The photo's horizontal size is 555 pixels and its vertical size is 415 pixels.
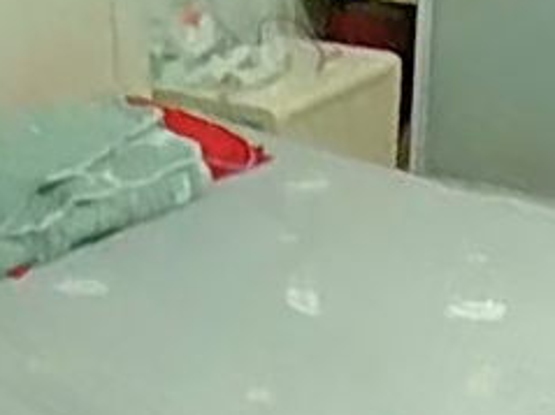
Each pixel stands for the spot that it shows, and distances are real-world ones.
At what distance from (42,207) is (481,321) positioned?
679 millimetres

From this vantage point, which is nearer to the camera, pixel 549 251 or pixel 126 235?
pixel 126 235

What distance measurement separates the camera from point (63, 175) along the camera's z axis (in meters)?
2.25

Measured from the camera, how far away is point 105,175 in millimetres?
2289

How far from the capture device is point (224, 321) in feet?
6.52

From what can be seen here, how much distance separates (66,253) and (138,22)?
2.922ft

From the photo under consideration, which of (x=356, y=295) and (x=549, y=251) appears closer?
(x=356, y=295)

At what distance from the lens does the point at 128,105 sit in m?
2.38

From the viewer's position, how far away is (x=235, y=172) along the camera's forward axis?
254.1 cm

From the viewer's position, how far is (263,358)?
1.93 meters

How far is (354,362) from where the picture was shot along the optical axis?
1936 millimetres

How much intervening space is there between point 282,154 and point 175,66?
1.018 ft

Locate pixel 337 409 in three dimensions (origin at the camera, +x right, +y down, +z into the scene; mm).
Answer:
(76, 256, 1833)

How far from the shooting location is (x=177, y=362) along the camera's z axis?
6.233 feet

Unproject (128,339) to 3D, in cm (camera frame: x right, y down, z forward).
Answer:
(-20.0, 17.8, 194.1)

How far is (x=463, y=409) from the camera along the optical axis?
1.83 metres

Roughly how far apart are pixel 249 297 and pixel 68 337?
262 millimetres

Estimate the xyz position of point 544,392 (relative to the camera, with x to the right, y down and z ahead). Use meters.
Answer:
(0.345, 0.240, 1.877)

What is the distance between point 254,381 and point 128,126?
2.060 feet

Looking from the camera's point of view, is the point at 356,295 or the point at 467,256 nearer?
the point at 356,295

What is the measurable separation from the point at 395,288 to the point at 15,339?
1.885 ft
